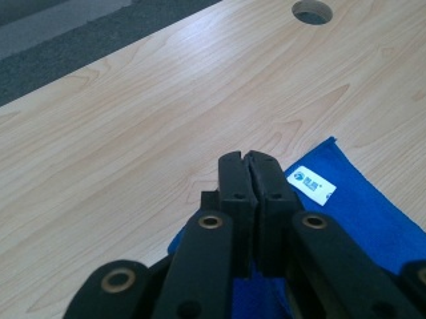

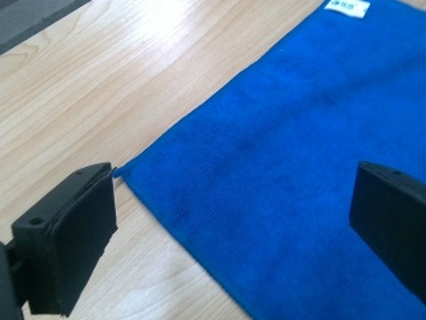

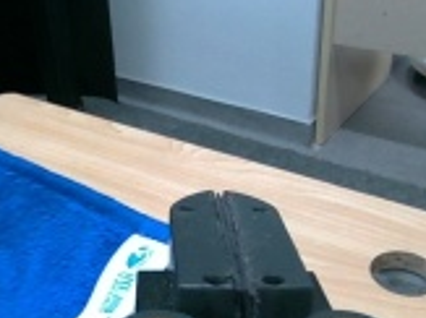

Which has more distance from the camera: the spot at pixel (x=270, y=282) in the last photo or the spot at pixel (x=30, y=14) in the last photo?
The spot at pixel (x=30, y=14) in the last photo
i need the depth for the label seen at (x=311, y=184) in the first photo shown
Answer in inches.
9.0 in
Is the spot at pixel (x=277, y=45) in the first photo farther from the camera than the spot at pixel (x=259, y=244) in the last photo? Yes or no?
Yes
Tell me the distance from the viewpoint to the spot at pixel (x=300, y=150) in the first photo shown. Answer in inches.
9.9 in
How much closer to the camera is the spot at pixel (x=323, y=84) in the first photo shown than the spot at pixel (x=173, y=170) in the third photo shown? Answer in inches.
10.8 in
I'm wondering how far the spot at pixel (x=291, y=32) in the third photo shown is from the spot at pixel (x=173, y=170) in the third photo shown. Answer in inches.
46.2 in
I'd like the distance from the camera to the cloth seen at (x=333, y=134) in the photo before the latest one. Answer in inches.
8.2 in
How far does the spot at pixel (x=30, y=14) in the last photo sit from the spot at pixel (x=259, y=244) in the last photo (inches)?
69.2 in
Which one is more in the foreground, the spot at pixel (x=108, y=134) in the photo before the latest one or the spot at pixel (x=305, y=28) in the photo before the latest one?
The spot at pixel (x=108, y=134) in the photo before the latest one
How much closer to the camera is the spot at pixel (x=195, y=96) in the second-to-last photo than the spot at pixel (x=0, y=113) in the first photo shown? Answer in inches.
1.5 in
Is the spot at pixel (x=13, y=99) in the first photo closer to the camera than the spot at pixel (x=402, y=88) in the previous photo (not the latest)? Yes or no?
No
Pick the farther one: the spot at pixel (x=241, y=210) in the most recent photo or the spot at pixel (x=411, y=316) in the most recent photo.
The spot at pixel (x=411, y=316) in the most recent photo
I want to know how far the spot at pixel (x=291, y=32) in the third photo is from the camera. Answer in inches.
64.9 in
